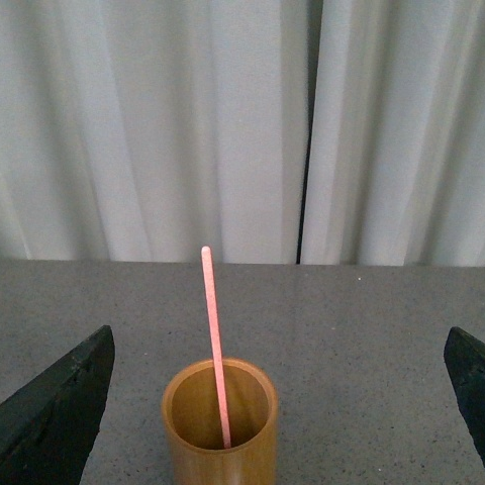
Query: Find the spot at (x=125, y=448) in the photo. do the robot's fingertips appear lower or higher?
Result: Higher.
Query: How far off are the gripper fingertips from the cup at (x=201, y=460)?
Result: 18.7 cm.
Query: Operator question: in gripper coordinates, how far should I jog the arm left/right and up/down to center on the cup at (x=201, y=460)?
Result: Left: 3.1 cm; down: 17.0 cm.
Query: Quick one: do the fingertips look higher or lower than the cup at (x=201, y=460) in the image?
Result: Higher.
